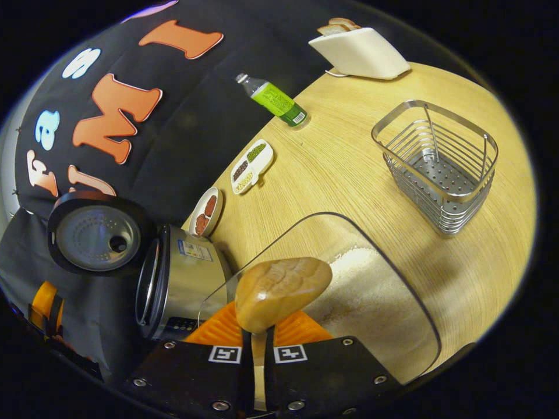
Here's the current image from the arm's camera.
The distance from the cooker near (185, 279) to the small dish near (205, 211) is 40.2 cm.
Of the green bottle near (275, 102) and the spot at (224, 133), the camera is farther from the spot at (224, 133).
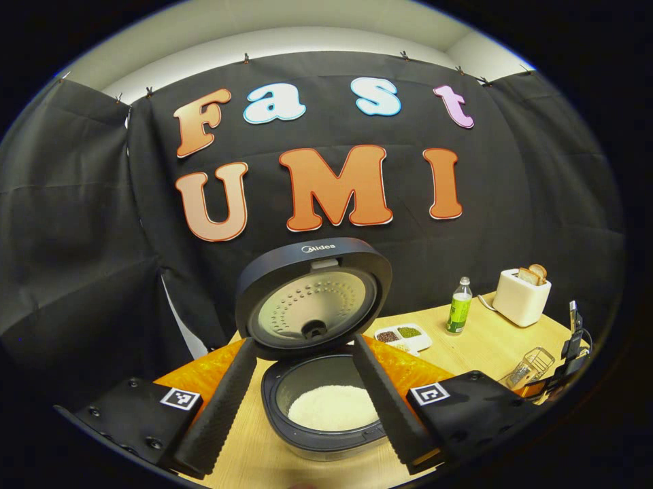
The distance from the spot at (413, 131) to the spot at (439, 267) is 57.9 cm.
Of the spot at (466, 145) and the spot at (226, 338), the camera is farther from the spot at (226, 338).
